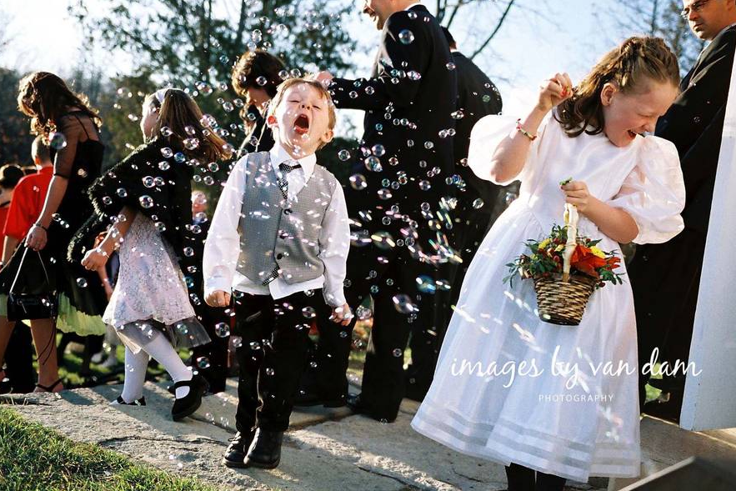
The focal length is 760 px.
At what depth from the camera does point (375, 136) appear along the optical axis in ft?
12.5

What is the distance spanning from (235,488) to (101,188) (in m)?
1.78

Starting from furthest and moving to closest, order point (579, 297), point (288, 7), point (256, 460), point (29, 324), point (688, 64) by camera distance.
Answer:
point (688, 64)
point (288, 7)
point (29, 324)
point (256, 460)
point (579, 297)

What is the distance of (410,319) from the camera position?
154 inches

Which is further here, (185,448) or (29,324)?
(29,324)

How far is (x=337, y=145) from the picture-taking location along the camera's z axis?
9.13 m

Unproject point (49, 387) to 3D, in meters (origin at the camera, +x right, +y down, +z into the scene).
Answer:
(-1.85, 0.82, 4.40)

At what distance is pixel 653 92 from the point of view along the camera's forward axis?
101 inches

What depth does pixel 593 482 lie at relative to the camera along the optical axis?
345 cm

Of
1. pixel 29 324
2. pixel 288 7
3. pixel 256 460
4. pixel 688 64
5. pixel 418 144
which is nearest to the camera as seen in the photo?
pixel 256 460

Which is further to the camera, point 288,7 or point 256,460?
point 288,7

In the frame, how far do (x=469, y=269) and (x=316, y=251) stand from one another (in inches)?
25.5

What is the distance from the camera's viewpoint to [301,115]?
9.98 ft

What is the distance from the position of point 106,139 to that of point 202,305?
61.8 ft

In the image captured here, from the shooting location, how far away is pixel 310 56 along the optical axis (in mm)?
10116

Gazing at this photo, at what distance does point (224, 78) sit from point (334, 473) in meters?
7.86

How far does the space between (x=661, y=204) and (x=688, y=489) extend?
3.53 feet

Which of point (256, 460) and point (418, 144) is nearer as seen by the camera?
point (256, 460)

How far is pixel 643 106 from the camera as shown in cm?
259

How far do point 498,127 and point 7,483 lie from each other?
6.95 ft

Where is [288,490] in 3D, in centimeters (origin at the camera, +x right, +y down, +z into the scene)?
(-30, 92, 284)

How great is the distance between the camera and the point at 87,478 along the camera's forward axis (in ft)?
8.74

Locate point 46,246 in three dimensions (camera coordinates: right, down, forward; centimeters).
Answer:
(-183, 0, 432)
